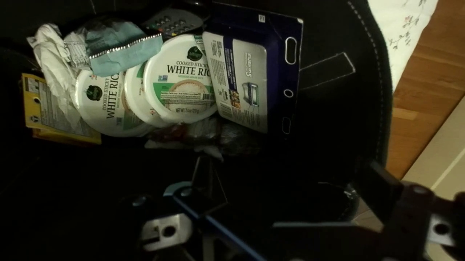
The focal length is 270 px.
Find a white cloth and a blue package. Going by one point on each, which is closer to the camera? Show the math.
White cloth: at (47, 44), depth ~ 33.0 cm
Blue package: at (252, 37), depth ~ 28.6 cm
Comparison: 28.6 < 33.0
Answer: blue package
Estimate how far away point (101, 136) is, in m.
0.43
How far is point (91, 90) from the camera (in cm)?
39.9
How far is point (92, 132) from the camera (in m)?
0.42
